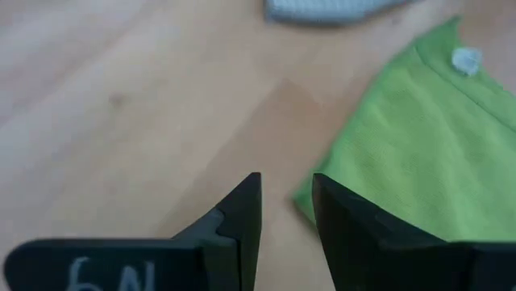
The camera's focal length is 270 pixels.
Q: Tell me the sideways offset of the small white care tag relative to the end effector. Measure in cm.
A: right 17.0 cm
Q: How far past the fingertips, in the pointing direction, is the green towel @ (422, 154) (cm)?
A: 7.5 cm
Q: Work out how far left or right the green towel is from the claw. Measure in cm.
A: right 10.4 cm
